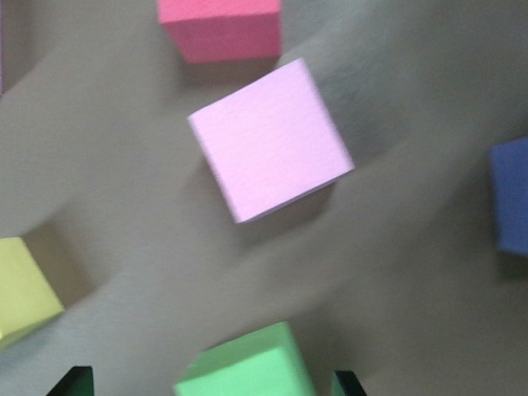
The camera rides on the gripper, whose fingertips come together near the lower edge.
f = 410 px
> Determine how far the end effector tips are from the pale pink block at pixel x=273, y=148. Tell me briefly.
Something like 11.3 cm.
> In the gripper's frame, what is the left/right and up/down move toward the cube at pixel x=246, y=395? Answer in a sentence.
The sideways and vertical offset from the gripper's axis to the cube at pixel x=246, y=395 is 1.4 cm to the right and 2.2 cm down.
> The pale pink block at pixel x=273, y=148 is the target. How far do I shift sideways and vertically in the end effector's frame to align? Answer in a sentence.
Move 2.7 cm to the right and 10.2 cm up.
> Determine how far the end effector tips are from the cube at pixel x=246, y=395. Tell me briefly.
Something like 4.8 cm.
